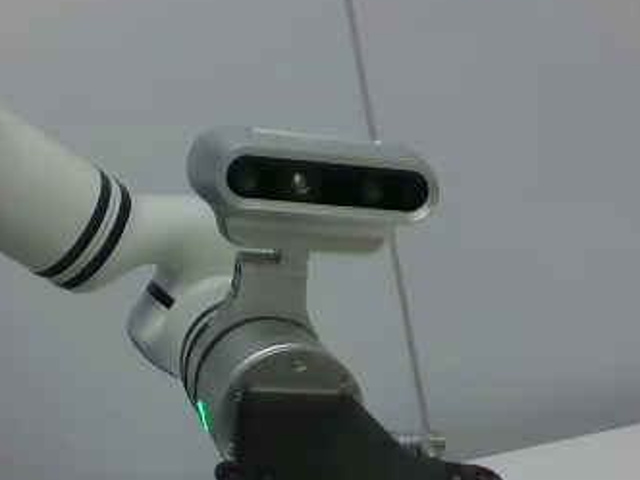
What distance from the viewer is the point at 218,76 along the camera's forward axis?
0.868 m

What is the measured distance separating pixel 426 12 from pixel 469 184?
0.133 m

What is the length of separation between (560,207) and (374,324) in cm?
16.9

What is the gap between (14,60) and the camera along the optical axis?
851 millimetres

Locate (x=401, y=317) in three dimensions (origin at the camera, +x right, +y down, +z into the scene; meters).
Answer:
(0.064, 0.060, 0.910)

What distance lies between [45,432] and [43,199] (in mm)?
385

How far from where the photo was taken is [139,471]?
888 millimetres

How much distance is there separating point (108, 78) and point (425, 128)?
23.9 cm

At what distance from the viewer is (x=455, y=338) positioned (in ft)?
3.000

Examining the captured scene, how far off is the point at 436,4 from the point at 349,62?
0.077 m

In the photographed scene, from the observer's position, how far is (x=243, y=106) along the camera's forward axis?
87.3 centimetres

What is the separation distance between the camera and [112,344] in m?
0.872

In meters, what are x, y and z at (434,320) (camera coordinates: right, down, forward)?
(0.090, 0.063, 0.911)

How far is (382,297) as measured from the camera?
0.906 metres

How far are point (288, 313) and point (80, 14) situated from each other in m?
0.427

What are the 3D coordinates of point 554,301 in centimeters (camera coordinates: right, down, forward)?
(18.3, 4.8, 91.8)

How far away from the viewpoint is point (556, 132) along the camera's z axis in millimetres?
901

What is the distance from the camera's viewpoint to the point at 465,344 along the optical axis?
0.915 metres
